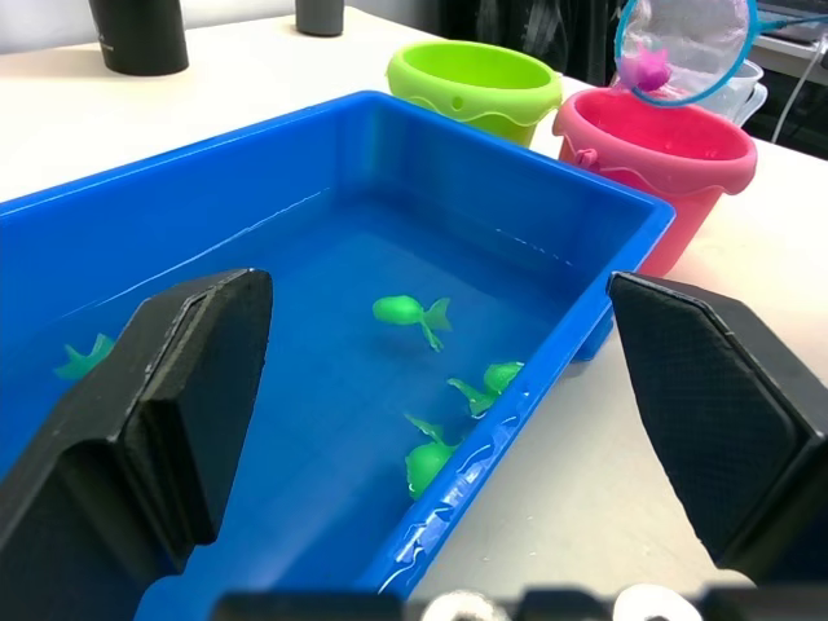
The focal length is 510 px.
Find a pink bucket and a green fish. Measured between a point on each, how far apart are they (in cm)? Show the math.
Pink bucket: pixel (674, 168), depth ~ 26.6 cm
Green fish: pixel (397, 309), depth ~ 25.0 cm
Gap across the image ~ 16.5 cm
Depth gap = 26.6 - 25.0 = 1.6 cm
Distance = sqrt(gap across the image**2 + depth gap**2) = sqrt(16.5**2 + 1.6**2) = 16.6 cm
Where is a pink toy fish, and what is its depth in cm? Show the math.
Pixel: (644, 71)
Edge pixels: (621, 61), (671, 74)
Size in pixels = sqrt((671 - 621)**2 + (74 - 61)**2) = 52 px
Real size ~ 3.2 cm
Depth = focal length * real size / size in pixels = 510 * 3.2 / 52 = 31.4 cm
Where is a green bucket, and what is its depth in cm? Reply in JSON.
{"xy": [522, 97], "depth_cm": 31.8}
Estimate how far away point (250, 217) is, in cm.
28.3
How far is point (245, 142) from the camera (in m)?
0.257
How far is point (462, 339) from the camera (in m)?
0.254
